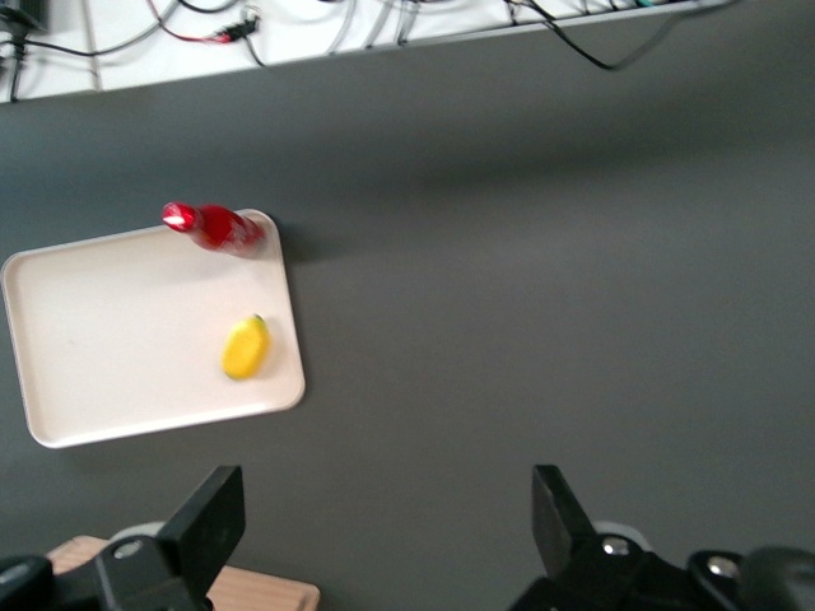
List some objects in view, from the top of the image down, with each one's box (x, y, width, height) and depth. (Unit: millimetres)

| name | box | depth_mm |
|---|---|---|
| red bottle | [163, 202, 101, 54] | 514 |
| white tray | [3, 210, 301, 238] | 660 |
| yellow mango | [222, 314, 49, 67] | 621 |

